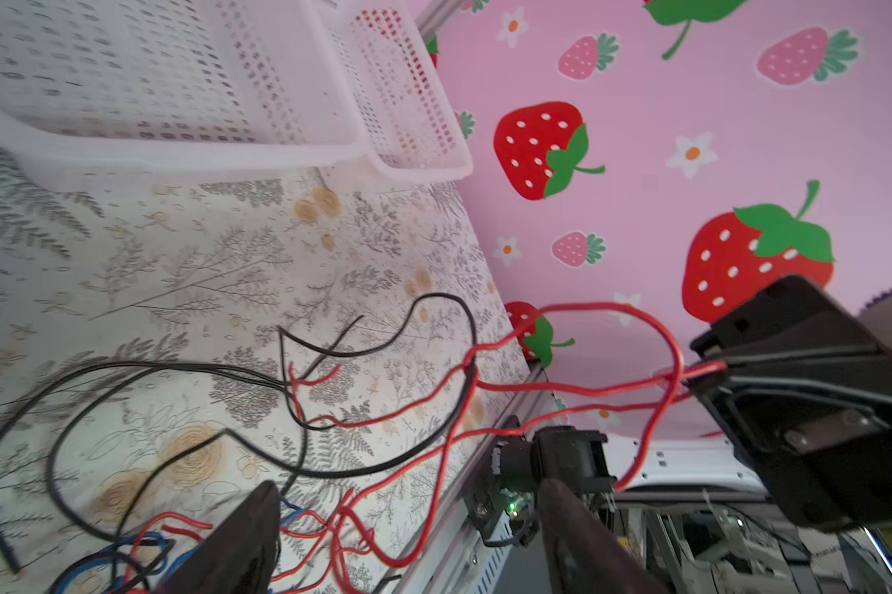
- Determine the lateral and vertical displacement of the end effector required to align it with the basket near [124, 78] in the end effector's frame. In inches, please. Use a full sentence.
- The offset is 9.1 in to the left and 4.5 in up.
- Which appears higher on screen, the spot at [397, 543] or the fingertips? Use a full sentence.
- In the 2D image, the fingertips appear higher than the spot at [397, 543].
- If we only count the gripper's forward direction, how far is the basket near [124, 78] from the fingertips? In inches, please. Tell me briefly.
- 10.7 in forward.
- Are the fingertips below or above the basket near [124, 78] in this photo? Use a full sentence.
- The fingertips appear below the basket near [124, 78] in the photo.
